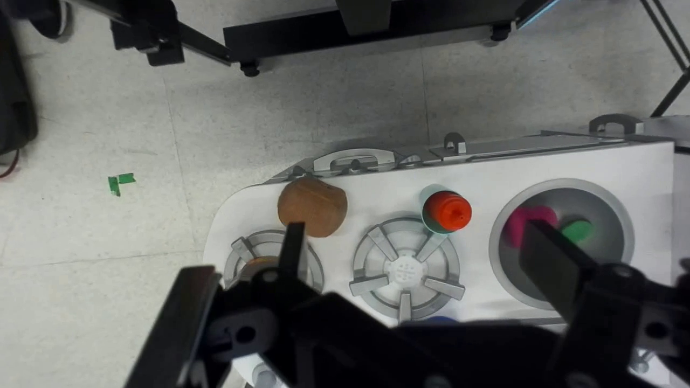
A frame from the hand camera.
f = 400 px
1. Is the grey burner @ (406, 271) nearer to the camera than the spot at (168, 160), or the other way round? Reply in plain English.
Of the two, the spot at (168, 160) and the grey burner @ (406, 271), the one nearest the camera is the grey burner @ (406, 271).
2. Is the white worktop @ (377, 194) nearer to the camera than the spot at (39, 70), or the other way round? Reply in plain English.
Of the two, the spot at (39, 70) and the white worktop @ (377, 194), the one nearest the camera is the white worktop @ (377, 194).
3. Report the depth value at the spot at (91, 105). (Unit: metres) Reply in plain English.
Relative to the camera, the spot at (91, 105) sits at a depth of 0.978 metres.
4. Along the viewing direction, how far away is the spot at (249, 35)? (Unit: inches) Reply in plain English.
The camera is separated from the spot at (249, 35) by 32.5 inches.
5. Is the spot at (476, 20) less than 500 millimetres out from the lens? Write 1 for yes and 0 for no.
0
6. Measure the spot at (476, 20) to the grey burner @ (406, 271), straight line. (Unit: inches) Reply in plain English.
The segment joining the spot at (476, 20) and the grey burner @ (406, 271) has a length of 22.0 inches.
